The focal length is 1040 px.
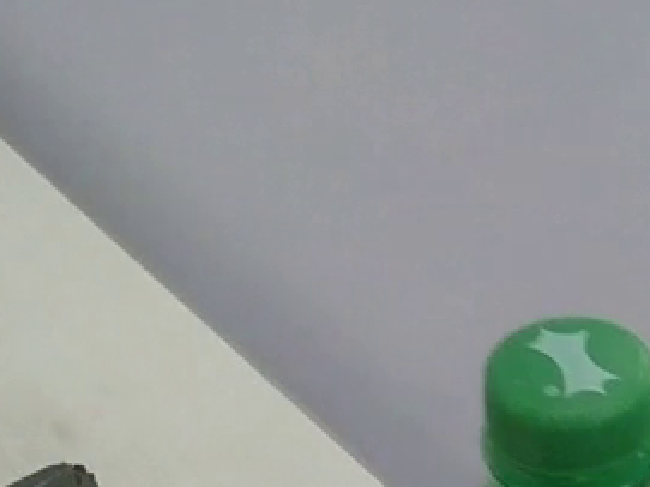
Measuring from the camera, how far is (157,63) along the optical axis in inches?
33.32

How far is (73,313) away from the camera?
76.0 centimetres

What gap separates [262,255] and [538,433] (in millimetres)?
684

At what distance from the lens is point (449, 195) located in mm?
755

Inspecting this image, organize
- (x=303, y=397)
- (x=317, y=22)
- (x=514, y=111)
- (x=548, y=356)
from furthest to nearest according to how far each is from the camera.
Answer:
(x=303, y=397)
(x=317, y=22)
(x=514, y=111)
(x=548, y=356)

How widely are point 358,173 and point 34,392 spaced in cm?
27.7

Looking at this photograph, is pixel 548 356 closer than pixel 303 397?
Yes

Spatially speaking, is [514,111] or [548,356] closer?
[548,356]

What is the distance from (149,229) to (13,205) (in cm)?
11.5

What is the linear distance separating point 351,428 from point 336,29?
0.31 m

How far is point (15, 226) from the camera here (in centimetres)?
80.1

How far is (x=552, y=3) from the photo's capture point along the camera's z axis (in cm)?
68.8

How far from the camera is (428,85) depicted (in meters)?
0.74

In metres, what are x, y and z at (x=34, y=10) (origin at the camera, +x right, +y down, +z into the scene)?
(-0.229, -0.184, 0.892)

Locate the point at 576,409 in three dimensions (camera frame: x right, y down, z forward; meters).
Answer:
(0.041, 0.027, 0.164)

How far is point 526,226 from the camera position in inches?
28.83

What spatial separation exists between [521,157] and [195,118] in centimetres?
26.7

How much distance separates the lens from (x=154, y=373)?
75.5 centimetres

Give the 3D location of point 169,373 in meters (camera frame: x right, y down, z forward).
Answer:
(-0.111, 0.095, 0.763)

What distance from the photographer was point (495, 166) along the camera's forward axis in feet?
2.40

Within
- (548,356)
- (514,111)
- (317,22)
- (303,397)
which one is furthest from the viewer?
(303,397)

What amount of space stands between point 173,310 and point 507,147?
286 mm
